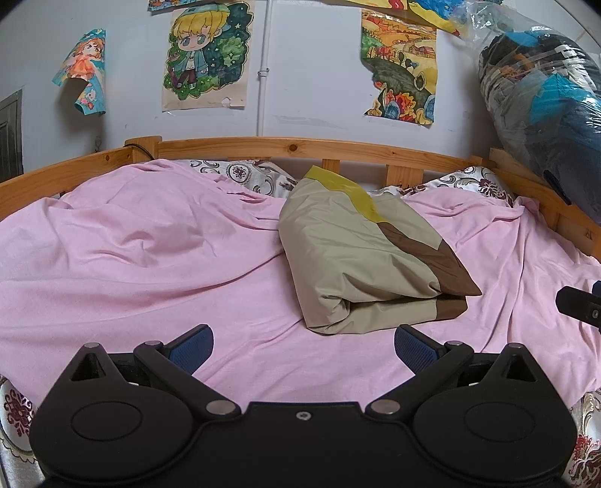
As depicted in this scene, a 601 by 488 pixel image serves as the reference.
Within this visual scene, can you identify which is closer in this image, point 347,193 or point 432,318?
point 432,318

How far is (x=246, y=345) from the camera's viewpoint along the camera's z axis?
0.971ft

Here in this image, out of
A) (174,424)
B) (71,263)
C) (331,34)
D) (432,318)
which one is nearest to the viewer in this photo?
(174,424)

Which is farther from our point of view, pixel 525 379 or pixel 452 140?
pixel 452 140

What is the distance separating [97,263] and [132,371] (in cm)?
27.1

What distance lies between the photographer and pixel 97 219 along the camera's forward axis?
0.30 meters

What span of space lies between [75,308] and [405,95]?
3.101 feet

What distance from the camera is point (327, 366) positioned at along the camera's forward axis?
0.28 meters

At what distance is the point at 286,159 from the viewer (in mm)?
751

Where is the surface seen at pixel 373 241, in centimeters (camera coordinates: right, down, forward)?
(10.4, -2.3, 40.7)

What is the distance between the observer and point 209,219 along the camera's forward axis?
1.531 feet

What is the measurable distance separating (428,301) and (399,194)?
469 mm

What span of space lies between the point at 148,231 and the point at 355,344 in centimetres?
30.0

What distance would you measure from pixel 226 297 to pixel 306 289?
115 mm

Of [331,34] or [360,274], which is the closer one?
[360,274]

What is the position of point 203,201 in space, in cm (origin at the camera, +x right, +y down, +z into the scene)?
(-18.2, -10.1, 47.9)

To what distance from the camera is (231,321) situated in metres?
0.33

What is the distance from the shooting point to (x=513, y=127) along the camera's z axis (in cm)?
52.7

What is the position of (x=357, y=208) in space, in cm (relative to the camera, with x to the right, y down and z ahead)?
(9.7, -8.7, 49.0)

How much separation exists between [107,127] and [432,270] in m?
0.99

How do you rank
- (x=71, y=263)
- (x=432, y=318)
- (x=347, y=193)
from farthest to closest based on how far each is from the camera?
(x=347, y=193)
(x=432, y=318)
(x=71, y=263)

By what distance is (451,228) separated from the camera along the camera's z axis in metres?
0.57

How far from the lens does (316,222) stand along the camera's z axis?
0.40 meters
